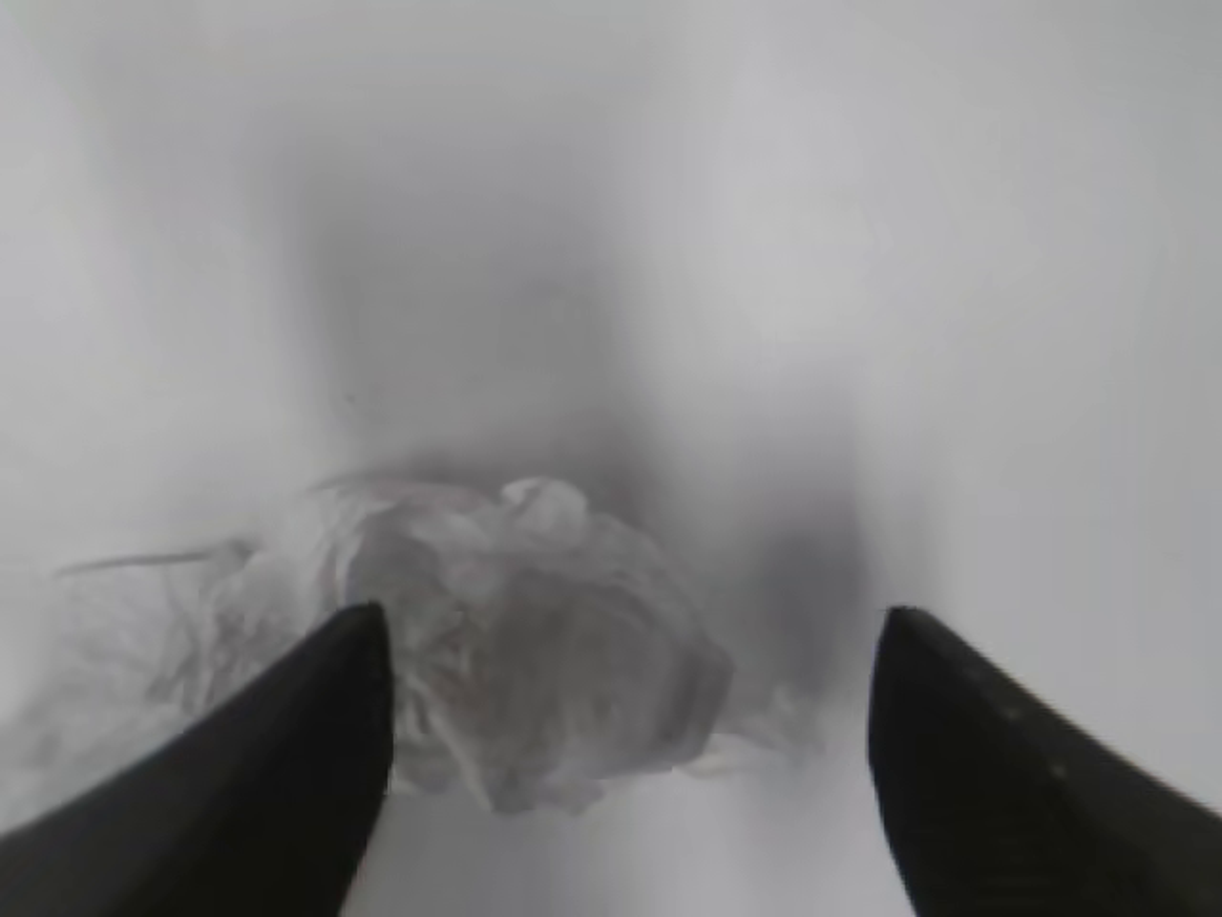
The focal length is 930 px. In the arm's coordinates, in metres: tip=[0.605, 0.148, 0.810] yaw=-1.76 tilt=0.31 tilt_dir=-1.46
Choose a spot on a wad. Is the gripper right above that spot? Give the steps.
Wad: at (518, 652)
Where the gripper would land: (575, 586)
Gap right in the picture ≈ -0.009 m
Gap up in the picture ≈ -0.010 m
Picture right, in the arm's axes = (cos(yaw), sin(yaw)) = (cos(-1.76), sin(-1.76)) = (-0.188, -0.982)
Picture up, in the arm's axes = (-sin(yaw), cos(yaw)) = (0.982, -0.188)
Move = gap right × picture right + gap up × picture up = -0.009 × (-0.188, -0.982) + (-0.010) × (0.982, -0.188) = (-0.008, 0.011) m
New position = tip + move = (0.605, 0.148) + (-0.008, 0.011) = (0.597, 0.159) m
Distance to move = √((-0.008)² + 0.011²) = 0.014 m
Lined up (within 0.02 m)? 0.014 < 0.02, so yes
